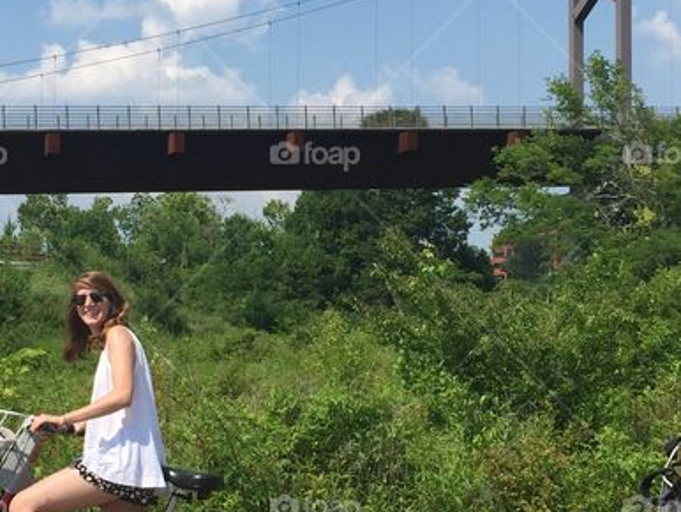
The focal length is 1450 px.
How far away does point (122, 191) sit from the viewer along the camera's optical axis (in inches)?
2512

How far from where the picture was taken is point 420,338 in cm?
1004

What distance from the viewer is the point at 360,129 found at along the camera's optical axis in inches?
2638

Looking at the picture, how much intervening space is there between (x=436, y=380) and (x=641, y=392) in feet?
4.81

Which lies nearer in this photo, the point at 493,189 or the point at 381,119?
the point at 493,189

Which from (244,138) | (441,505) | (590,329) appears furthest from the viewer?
(244,138)

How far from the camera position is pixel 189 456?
26.9ft

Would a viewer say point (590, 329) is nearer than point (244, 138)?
Yes

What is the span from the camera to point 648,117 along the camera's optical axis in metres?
57.8

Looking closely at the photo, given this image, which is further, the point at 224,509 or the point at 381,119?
the point at 381,119

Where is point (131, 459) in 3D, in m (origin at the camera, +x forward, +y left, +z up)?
(6.35, 0.92, -0.90)

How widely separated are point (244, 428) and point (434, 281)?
7.59ft

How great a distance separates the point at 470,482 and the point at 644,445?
1780 mm

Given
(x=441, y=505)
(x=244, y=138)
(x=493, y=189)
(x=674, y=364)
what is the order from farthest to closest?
(x=244, y=138) > (x=493, y=189) > (x=674, y=364) > (x=441, y=505)

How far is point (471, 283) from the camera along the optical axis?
11231 millimetres

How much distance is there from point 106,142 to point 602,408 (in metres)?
54.7

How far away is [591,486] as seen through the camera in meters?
8.05

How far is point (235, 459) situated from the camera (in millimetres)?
8055

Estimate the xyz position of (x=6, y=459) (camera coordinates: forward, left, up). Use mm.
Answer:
(6524, 1523, -928)

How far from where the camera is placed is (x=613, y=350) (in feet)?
31.8

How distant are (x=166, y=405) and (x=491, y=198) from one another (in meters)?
46.1

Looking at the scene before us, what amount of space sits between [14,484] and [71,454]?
203cm

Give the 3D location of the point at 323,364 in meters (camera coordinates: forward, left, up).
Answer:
(14.20, 0.17, -1.07)
